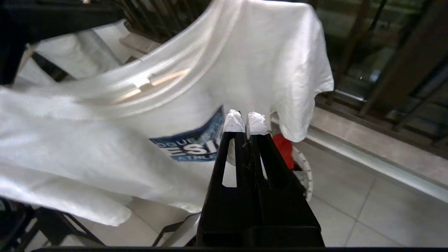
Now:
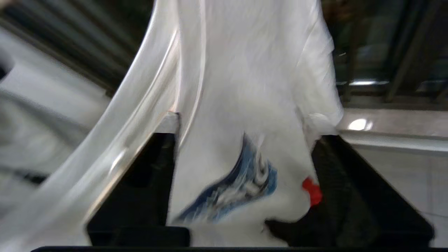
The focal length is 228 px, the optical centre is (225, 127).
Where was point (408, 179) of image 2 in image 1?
[352, 188]
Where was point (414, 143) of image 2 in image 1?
[369, 161]
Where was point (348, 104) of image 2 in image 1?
[329, 108]
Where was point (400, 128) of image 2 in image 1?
[360, 142]
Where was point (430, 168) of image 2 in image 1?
[373, 186]
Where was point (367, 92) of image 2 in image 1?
[346, 102]
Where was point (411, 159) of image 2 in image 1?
[362, 174]
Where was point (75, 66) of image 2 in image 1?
out of view
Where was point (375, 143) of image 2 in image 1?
[339, 150]
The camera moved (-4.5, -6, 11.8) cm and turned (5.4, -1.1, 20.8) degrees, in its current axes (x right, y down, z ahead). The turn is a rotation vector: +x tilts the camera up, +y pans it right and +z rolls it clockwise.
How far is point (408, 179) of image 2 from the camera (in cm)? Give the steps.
In image 1: (352, 188)
Lens distortion: small
With the camera's turn undone = (352, 188) rotated by (-5.4, 1.1, -20.8) degrees = (378, 160)
Shift in x = 378 - 408 = -30 px
Pixels from centre = 378 - 225 = 153 px
Depth = (focal length × move right - pixels from centre × move ahead) / shift = (228 × (-4.5) - 153 × 11.8) / (-30) = (-1026 - 1805.4) / (-30) = -2831.4 / (-30) = 94.4 cm
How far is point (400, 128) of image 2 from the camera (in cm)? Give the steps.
In image 1: (360, 142)
Lens distortion: small
With the camera's turn undone = (360, 142) rotated by (-5.4, 1.1, -20.8) degrees = (366, 113)
Shift in x = 366 - 400 = -34 px
Pixels from centre = 366 - 225 = 141 px
Depth = (focal length × move right - pixels from centre × move ahead) / shift = (228 × (-4.5) - 141 × 11.8) / (-34) = (-1026 - 1663.8) / (-34) = -2689.8 / (-34) = 79.1 cm
